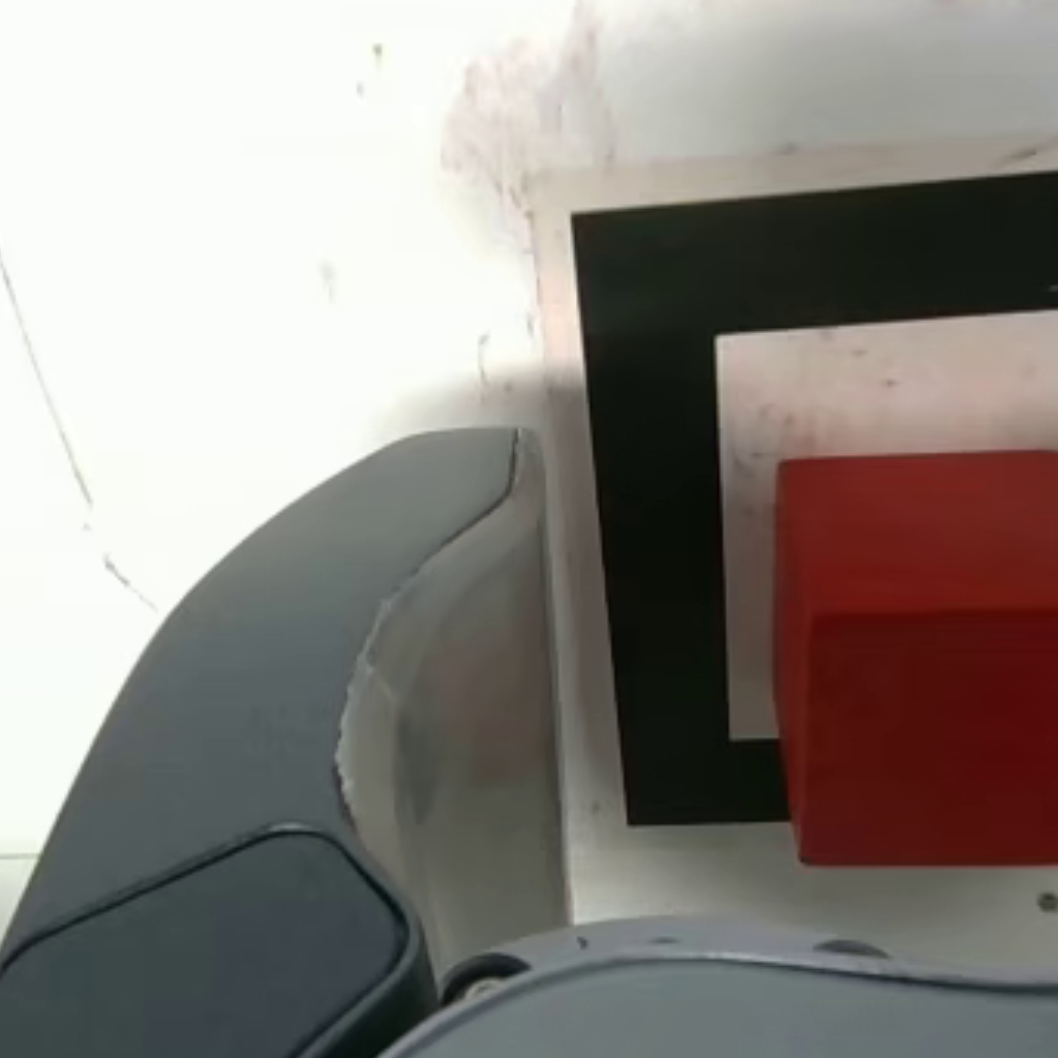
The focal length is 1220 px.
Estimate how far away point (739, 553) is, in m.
0.181
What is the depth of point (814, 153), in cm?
15.1
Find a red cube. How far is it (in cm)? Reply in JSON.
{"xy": [969, 622], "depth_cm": 13.9}
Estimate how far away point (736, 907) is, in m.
0.218
